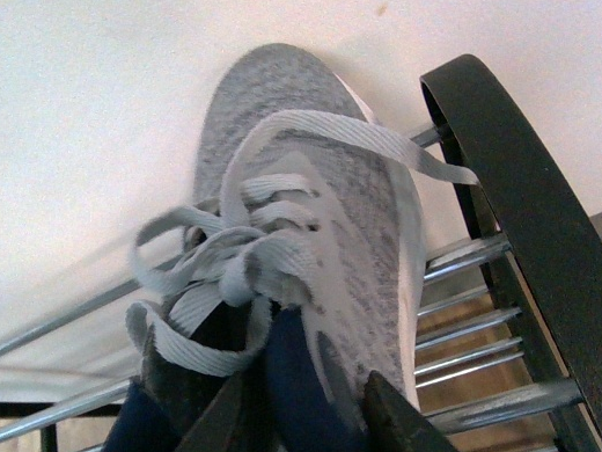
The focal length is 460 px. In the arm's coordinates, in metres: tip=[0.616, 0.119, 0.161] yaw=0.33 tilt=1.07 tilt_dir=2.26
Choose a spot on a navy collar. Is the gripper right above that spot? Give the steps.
Navy collar: at (291, 379)
Spot straight below the gripper: (303, 384)
Offset right in the picture: about 0.007 m, after correcting for the viewing angle (in raw pixels, the point is left of the landing spot)
Offset up in the picture: about -0.004 m
Picture right, in the arm's axes = (cos(yaw), sin(yaw)) = (cos(0.33), sin(0.33)) = (0.946, 0.324)
Picture up, in the arm's axes = (-sin(yaw), cos(yaw)) = (-0.324, 0.946)
Move = offset right * picture right + offset up * picture up = 0.007 * (0.946, 0.324) + (-0.004) * (-0.324, 0.946) = (0.008, -0.002) m
New position = tip + move = (0.616, 0.119) + (0.008, -0.002) = (0.624, 0.117) m
Length of the move = sqrt(0.008^2 + (-0.002)^2) = 0.008 m
Lined up (within 0.02 m)? 0.008 < 0.02, so yes
